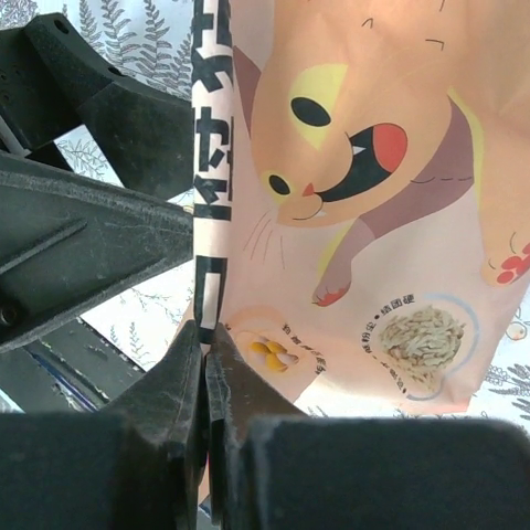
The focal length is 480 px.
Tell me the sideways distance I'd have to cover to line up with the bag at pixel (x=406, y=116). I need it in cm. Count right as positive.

+9.8

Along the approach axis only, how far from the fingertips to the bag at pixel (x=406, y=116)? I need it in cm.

12.5

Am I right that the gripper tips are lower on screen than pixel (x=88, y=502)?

no

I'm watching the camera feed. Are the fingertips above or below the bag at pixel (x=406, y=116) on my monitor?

below

